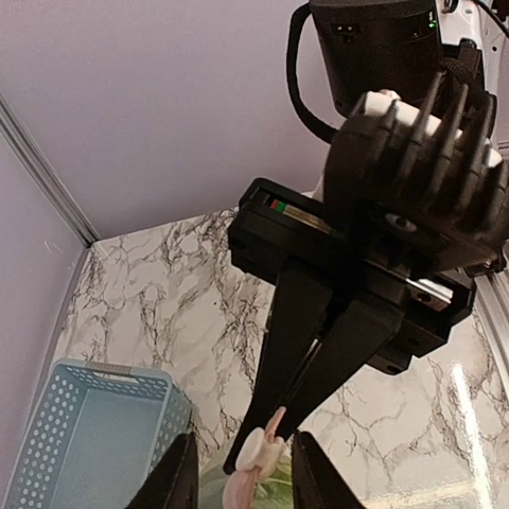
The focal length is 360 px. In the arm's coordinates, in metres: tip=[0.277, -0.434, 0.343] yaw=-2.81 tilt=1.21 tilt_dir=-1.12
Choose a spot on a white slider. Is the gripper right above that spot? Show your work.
White slider: pixel (266, 451)
Spot straight below the gripper: (258, 459)
Error right in the image: about 0.003 m
Error up in the image: about 0.002 m
Image right, in the arm's axes = (cos(yaw), sin(yaw)) = (cos(-2.81), sin(-2.81)) = (-0.946, -0.326)
Image up, in the arm's axes = (-sin(yaw), cos(yaw)) = (0.326, -0.946)
Move = error right * image right + error up * image up = 0.003 * (-0.946, -0.326) + 0.002 * (0.326, -0.946) = (-0.002, -0.003) m
New position = tip + move = (0.277, -0.434) + (-0.002, -0.003) = (0.275, -0.437) m
Distance to move = sqrt((-0.002)^2 + (-0.003)^2) = 0.004 m
Lined up (within 0.02 m)? 0.004 < 0.02, so yes
